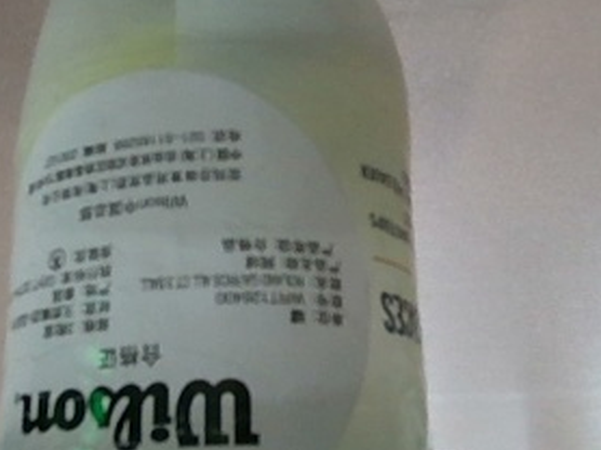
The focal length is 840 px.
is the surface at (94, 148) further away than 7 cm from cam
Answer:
Yes.
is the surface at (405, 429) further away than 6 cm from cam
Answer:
Yes.
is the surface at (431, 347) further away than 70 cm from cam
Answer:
No.
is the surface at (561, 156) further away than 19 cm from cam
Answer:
Yes.
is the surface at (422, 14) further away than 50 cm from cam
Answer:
No.
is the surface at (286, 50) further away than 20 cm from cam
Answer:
No.
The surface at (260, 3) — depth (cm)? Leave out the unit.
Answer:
13.6
